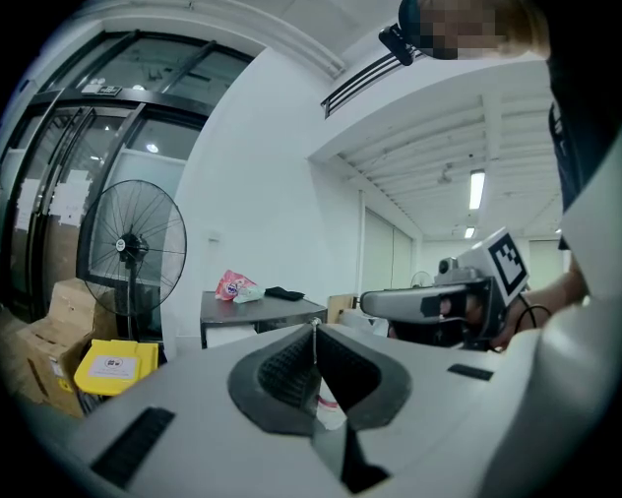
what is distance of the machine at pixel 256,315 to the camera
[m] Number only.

0.57

